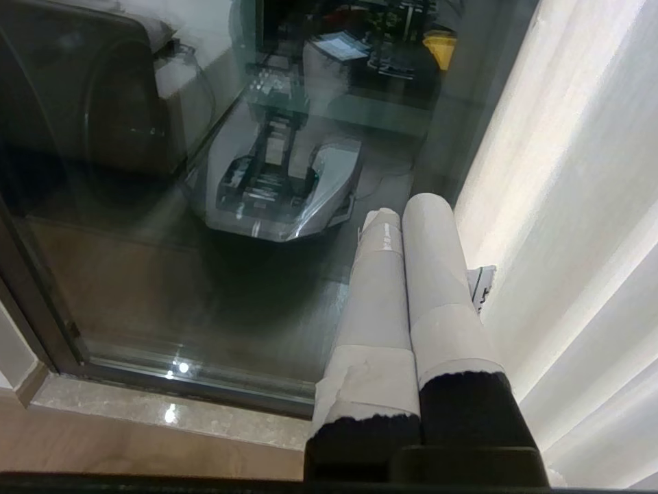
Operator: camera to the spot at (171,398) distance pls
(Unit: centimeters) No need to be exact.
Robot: About 113 cm.
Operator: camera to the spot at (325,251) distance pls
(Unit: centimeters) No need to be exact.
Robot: About 75 cm.
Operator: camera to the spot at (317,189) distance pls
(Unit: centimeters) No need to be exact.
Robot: About 67 cm.
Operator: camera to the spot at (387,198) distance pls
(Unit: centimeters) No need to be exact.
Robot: About 65 cm.
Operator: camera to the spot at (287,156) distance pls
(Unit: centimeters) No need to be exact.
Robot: About 64 cm.
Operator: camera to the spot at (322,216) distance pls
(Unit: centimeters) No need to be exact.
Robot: About 70 cm.
